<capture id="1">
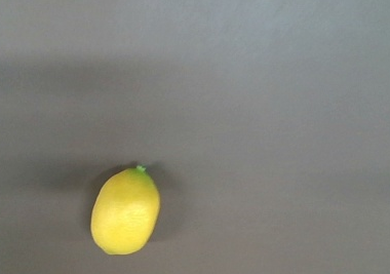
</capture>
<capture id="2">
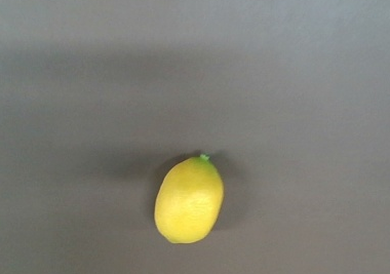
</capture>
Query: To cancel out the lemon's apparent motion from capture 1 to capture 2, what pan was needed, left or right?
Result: right
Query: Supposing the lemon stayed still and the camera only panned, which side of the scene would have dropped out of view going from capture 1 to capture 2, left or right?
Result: right
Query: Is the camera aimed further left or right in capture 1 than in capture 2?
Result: right
